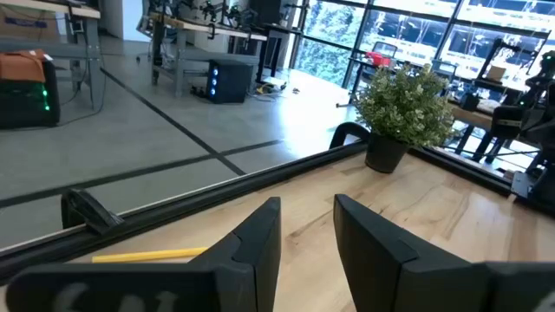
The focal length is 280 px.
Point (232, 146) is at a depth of 2.438 metres.
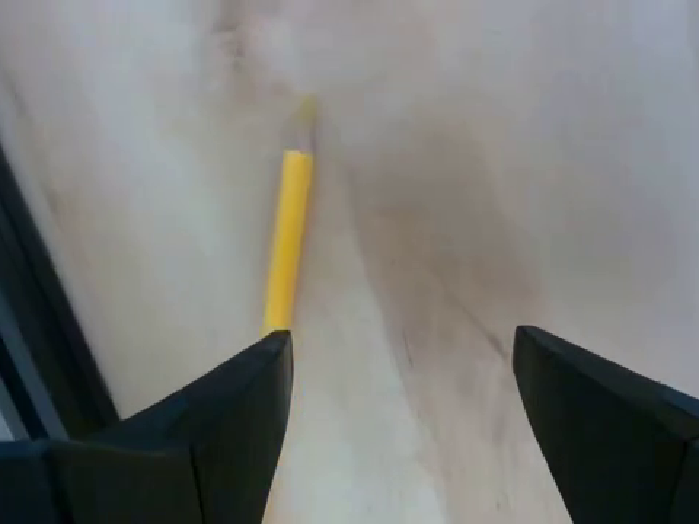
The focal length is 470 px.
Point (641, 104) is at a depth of 0.109 metres.
